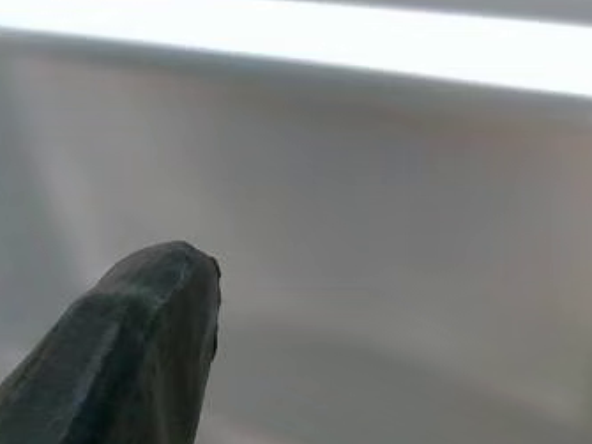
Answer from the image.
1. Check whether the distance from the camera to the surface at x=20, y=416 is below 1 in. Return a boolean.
False
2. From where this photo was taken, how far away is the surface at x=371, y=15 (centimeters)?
Roughly 21.2 cm.
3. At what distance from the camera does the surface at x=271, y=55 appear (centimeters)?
Roughly 23.0 cm.
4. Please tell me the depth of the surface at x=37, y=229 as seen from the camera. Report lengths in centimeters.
Roughly 43.0 cm.
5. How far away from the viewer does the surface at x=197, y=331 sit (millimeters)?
Roughly 94 mm.
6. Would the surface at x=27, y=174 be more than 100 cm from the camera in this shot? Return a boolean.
False
